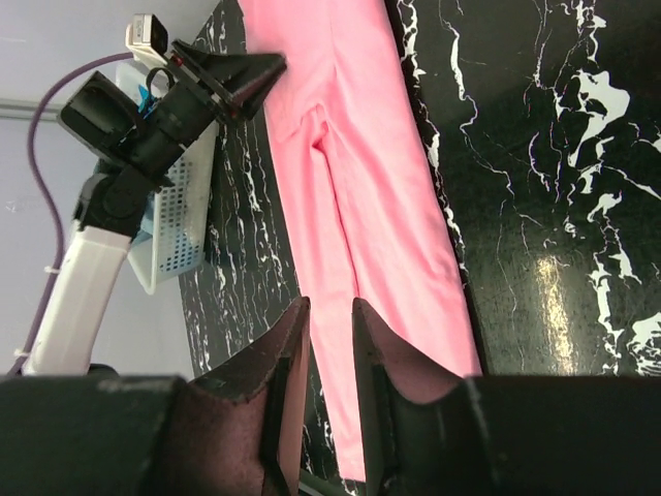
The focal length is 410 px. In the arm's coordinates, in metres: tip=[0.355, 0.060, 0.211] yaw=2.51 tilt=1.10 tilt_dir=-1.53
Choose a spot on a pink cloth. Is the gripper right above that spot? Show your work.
Pink cloth: pixel (366, 224)
Where the gripper would land: (558, 261)
Offset right in the image ~ -0.179 m
Offset up in the image ~ 0.023 m
Image right, in the arm's axes = (cos(yaw), sin(yaw)) = (cos(2.51), sin(2.51)) = (-0.807, 0.590)
Image up, in the arm's axes = (-sin(yaw), cos(yaw)) = (-0.590, -0.807)
Move = offset right * image right + offset up * image up = -0.179 * (-0.807, 0.590) + 0.023 * (-0.590, -0.807) = (0.131, -0.124) m
Target = tip + move = (0.355, 0.060) + (0.131, -0.124) = (0.486, -0.064) m
Distance to move = sqrt(0.131**2 + (-0.124)**2) = 0.180 m
Lined up (within 0.02 m)? 0.180 >= 0.02, so no
